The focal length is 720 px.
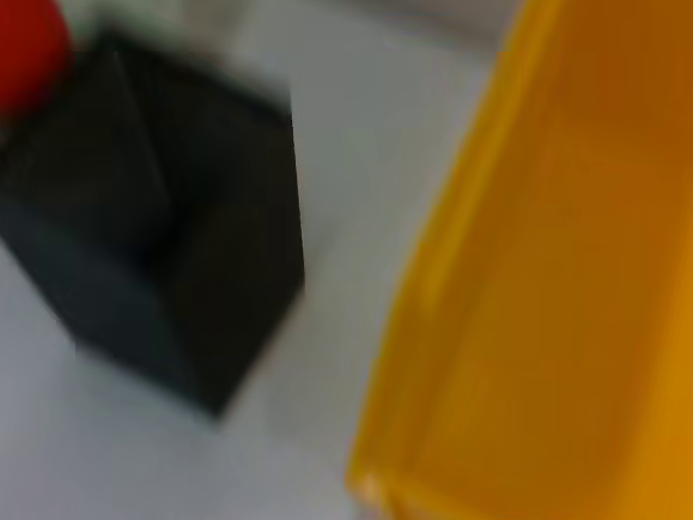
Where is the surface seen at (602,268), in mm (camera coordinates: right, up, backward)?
(113, -4, -321)

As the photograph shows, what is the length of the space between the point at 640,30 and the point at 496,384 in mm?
156

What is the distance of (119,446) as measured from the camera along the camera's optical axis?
284 millimetres

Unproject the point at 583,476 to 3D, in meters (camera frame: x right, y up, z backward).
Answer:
(0.090, -0.082, -0.277)

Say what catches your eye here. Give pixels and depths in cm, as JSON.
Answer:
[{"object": "pen holder", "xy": [153, 239], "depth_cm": 31.0}]

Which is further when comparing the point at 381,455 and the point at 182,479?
the point at 182,479

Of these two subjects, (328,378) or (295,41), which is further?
(295,41)

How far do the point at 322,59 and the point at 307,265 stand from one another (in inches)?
4.80

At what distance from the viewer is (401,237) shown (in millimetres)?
330

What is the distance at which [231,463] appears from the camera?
11.07 inches

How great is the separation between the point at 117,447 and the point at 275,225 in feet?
0.35

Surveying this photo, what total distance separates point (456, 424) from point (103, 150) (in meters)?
0.17

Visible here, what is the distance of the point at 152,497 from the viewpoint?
27.5cm

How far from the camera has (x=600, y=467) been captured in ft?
0.92

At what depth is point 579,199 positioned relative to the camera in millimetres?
338

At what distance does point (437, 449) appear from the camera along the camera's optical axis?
0.28 metres

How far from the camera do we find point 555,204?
1.104 ft

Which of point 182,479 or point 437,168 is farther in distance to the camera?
point 437,168
